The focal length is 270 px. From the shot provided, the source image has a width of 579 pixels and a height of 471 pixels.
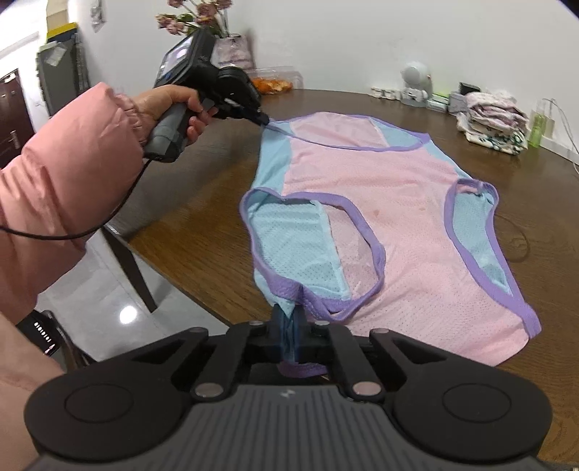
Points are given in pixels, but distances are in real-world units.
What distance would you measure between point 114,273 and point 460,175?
1646 millimetres

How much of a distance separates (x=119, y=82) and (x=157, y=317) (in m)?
1.93

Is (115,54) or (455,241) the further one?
(115,54)

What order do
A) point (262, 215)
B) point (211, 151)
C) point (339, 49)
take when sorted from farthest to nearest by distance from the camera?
point (339, 49) → point (211, 151) → point (262, 215)

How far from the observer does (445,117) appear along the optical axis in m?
0.54

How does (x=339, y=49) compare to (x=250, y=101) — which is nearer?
(x=250, y=101)

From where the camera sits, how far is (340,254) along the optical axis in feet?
0.73

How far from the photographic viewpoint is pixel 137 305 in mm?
1148

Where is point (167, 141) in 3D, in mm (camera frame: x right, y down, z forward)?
(-138, -117, 265)

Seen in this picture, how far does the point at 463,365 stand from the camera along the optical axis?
58mm

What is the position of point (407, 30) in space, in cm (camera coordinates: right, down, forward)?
(33.8, -61.9, 53.4)

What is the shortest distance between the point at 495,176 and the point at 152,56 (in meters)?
1.84

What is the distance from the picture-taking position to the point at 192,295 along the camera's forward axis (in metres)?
0.21

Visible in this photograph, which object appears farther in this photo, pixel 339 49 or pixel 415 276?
pixel 339 49

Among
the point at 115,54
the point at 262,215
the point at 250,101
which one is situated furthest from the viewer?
the point at 115,54

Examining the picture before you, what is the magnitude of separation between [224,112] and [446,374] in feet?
1.36

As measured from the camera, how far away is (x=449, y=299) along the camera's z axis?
0.17 m

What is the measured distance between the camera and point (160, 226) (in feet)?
0.93

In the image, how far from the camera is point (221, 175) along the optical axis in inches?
14.09

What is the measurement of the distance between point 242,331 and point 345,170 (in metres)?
0.28

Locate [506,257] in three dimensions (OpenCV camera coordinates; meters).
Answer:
(0.207, 0.011, 0.196)

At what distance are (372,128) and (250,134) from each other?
0.23 m

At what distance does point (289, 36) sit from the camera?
2.473 feet
